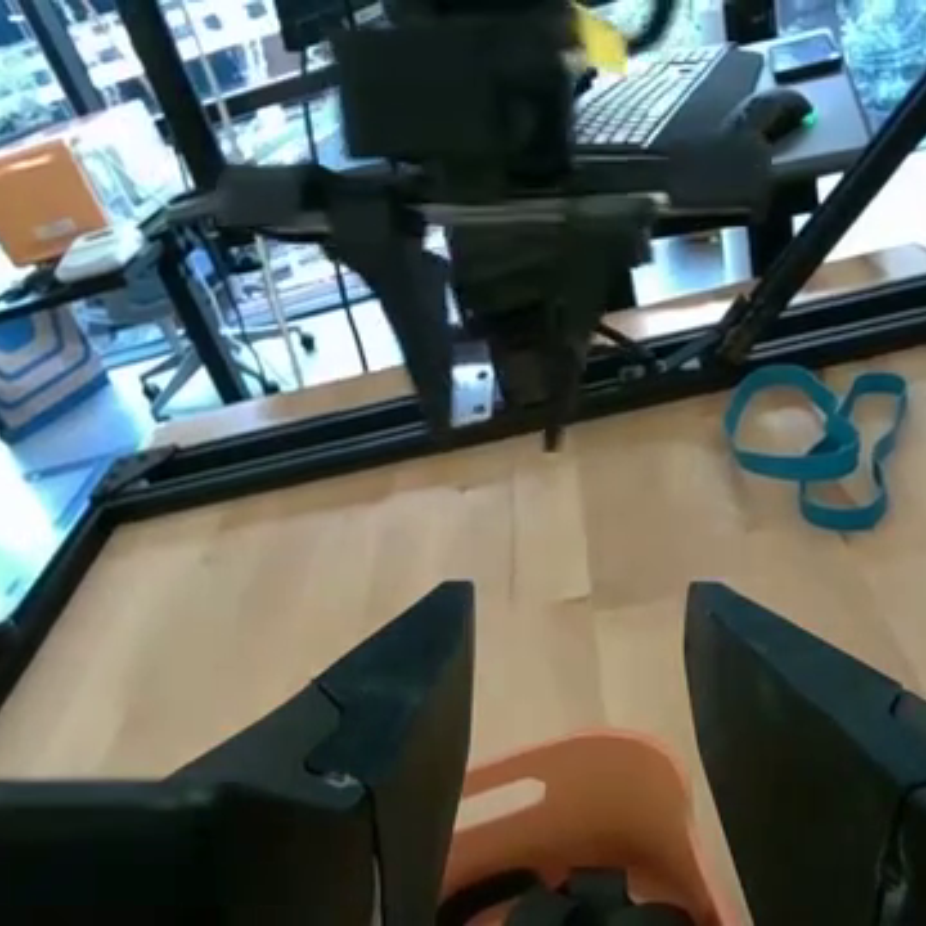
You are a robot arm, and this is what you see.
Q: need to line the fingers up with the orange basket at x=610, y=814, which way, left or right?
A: right
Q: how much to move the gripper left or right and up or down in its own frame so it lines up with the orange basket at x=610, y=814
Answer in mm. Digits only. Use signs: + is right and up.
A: 25, -165
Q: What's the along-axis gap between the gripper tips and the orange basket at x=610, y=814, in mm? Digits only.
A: 145
